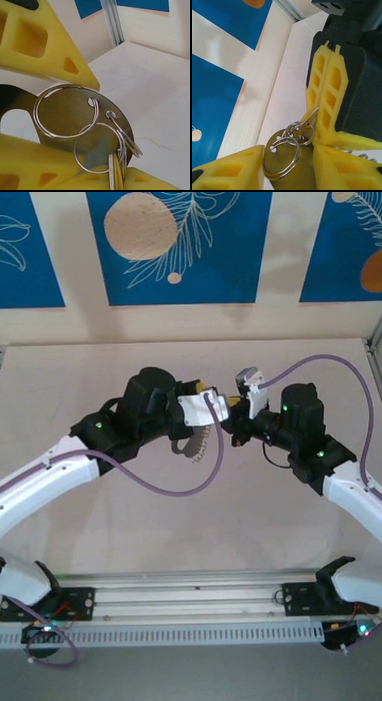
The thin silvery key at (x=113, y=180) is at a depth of 7 centimetres.
